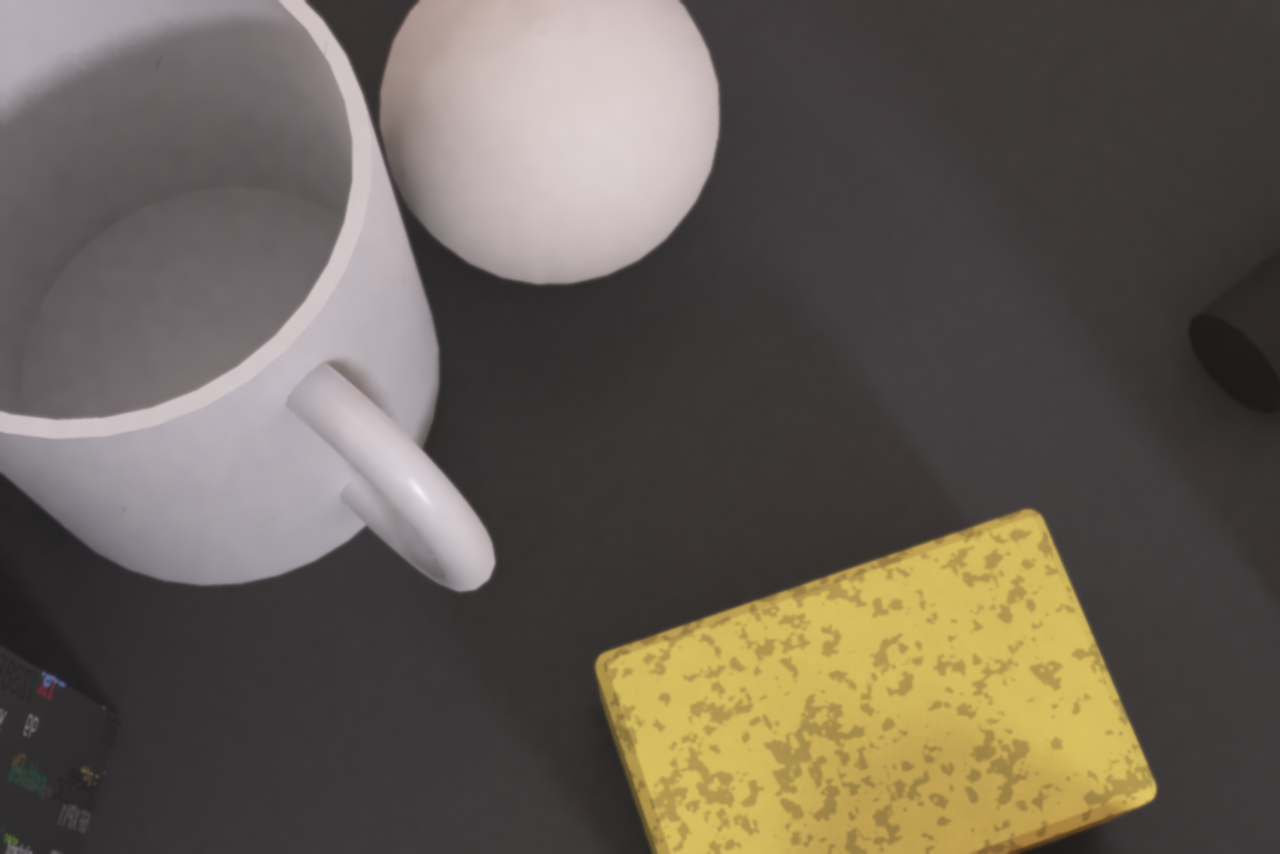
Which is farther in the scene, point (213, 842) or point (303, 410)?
point (213, 842)

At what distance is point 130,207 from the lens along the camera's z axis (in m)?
0.395

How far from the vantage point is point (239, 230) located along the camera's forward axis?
39.6 cm

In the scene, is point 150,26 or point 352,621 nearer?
point 150,26

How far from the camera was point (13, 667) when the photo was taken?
30.7 cm

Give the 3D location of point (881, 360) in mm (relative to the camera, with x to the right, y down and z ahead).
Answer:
(50, -14, 390)

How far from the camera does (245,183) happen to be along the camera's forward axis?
39.8cm

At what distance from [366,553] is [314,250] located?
2.59 inches

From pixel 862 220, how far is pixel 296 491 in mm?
137

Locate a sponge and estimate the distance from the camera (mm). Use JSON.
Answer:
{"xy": [881, 711], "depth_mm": 328}

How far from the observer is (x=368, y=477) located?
0.299m

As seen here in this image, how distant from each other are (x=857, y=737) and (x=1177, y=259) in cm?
13.7

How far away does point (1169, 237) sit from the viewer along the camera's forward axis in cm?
39.8

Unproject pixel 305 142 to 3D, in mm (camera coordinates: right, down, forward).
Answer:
(-65, -55, 367)

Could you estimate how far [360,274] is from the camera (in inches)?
11.87

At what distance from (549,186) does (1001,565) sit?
0.349ft

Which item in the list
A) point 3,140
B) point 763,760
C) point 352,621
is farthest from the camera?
point 352,621

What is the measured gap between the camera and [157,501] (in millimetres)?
319
